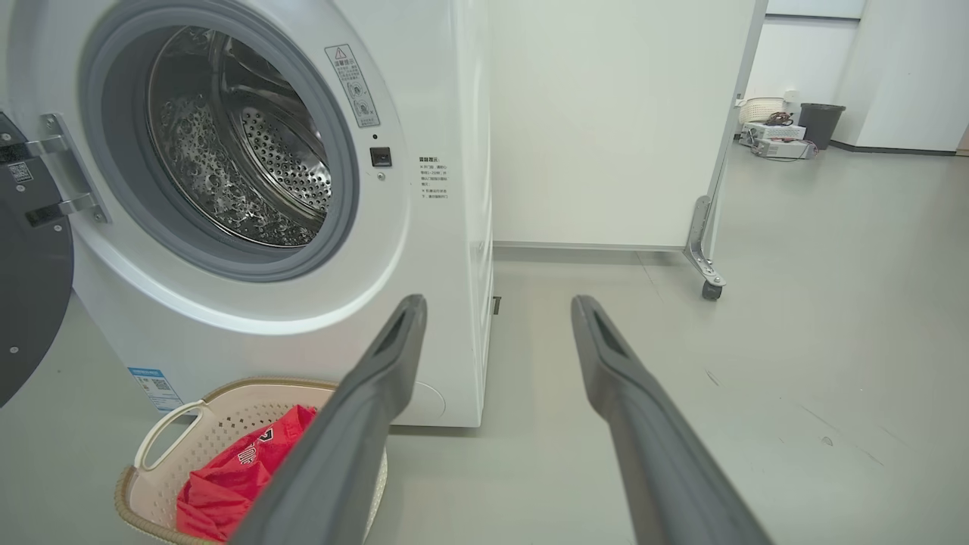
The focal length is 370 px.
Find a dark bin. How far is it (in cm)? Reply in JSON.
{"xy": [821, 124], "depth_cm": 244.6}
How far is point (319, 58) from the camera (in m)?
0.358
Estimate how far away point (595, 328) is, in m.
0.093
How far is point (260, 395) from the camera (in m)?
0.562
